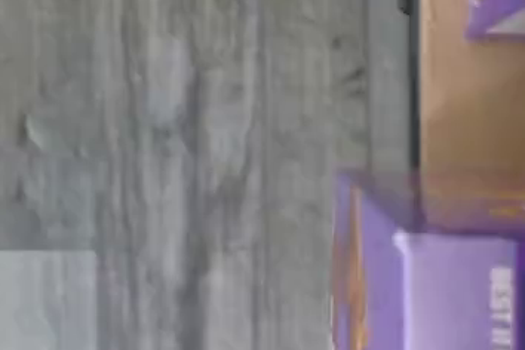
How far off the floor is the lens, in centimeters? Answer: 40.0 cm
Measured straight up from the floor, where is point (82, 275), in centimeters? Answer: 0.0 cm
